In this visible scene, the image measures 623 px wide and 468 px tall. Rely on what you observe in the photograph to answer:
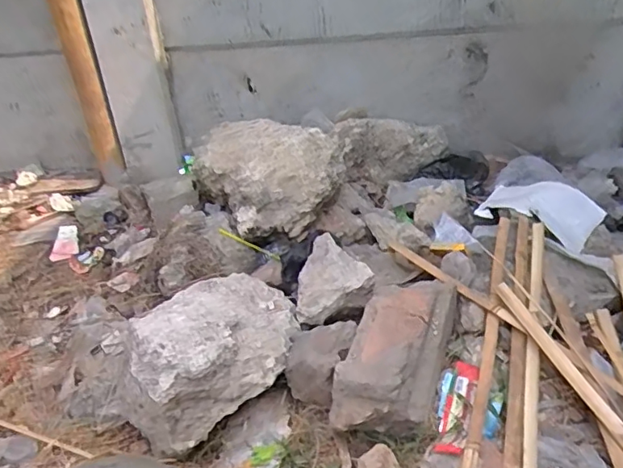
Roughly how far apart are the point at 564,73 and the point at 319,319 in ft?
3.251

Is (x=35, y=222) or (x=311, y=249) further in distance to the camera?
(x=35, y=222)

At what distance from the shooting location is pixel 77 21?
1.356 meters

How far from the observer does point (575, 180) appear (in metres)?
1.556

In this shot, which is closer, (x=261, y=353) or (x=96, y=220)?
(x=261, y=353)

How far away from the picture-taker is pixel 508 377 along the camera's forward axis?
0.987m

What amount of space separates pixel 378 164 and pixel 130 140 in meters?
0.728

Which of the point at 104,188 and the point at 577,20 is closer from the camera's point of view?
the point at 577,20

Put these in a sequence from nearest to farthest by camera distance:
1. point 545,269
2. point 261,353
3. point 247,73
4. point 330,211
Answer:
point 261,353
point 545,269
point 330,211
point 247,73

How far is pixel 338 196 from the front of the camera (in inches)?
54.35

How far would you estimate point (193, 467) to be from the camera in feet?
3.078

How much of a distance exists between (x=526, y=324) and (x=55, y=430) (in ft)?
2.963

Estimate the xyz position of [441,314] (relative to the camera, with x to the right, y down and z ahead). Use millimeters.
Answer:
(241, 149, 1019)

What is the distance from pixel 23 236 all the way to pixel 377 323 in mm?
1025

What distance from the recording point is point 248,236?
1269 mm

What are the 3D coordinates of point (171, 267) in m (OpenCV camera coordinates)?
(-0.307, 0.074, 1.202)

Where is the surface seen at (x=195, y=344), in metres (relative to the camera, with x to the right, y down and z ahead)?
(-0.188, 0.179, 0.890)

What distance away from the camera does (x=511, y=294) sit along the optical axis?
3.612 feet

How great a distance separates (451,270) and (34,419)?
867 millimetres

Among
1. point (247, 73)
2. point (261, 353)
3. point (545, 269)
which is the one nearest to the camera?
point (261, 353)

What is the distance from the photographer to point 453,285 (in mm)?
1069

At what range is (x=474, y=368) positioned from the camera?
3.311 ft

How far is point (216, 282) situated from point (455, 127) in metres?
0.910
